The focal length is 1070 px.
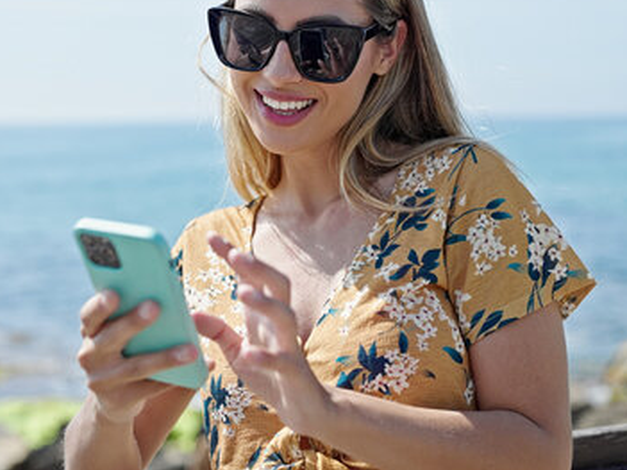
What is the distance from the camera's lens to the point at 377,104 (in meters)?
2.44

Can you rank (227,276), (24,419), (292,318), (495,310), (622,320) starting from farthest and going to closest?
(622,320) > (24,419) > (227,276) > (495,310) > (292,318)

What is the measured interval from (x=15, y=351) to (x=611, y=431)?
56.7 feet

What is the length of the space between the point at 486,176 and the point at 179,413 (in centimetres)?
87

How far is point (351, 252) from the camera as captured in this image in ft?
7.47

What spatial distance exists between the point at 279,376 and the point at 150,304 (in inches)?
9.3

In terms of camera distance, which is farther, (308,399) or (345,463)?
(345,463)

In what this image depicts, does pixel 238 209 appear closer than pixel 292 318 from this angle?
No

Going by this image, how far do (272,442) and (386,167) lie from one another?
2.14 ft

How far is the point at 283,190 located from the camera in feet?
8.61

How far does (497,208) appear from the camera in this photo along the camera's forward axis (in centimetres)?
210

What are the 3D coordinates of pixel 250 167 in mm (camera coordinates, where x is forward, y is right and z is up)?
(2703, -158, 172)

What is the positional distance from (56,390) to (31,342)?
4118 millimetres

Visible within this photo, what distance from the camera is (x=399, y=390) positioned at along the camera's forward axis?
2.05 meters

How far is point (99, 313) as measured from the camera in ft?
5.72

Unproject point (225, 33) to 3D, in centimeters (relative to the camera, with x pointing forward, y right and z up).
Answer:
(235, -19, 45)

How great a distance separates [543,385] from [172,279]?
29.4 inches

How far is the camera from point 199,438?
29.8 ft

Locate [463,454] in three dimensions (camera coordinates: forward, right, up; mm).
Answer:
(1927, 269, -394)

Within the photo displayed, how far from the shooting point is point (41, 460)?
8521 millimetres

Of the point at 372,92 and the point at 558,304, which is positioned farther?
the point at 372,92

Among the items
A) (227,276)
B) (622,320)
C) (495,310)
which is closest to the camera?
(495,310)

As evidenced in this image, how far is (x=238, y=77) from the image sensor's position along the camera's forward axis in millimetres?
2392
